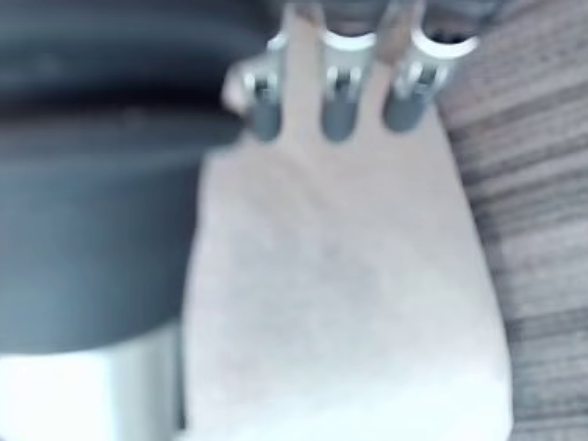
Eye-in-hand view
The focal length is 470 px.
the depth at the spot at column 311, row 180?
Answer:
11.3 in or so.
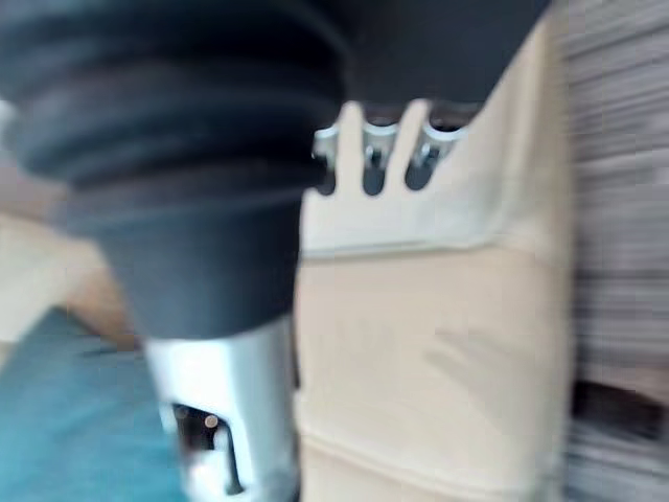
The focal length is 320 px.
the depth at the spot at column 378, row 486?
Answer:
10.8 in or so.
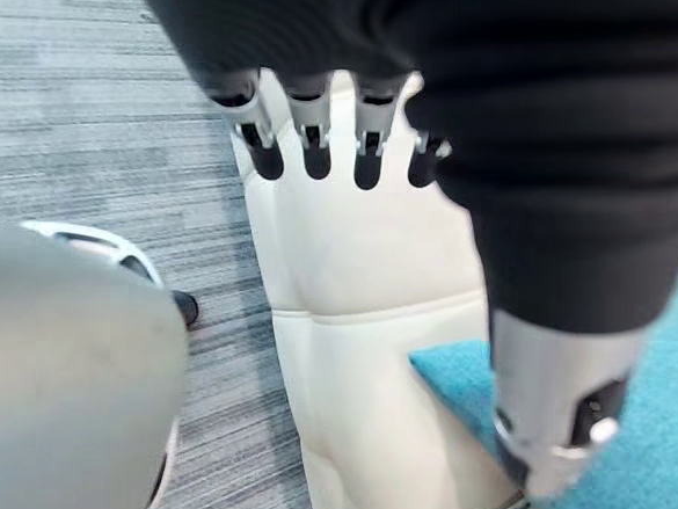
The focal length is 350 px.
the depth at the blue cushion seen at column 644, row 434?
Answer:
8.4 in or so.
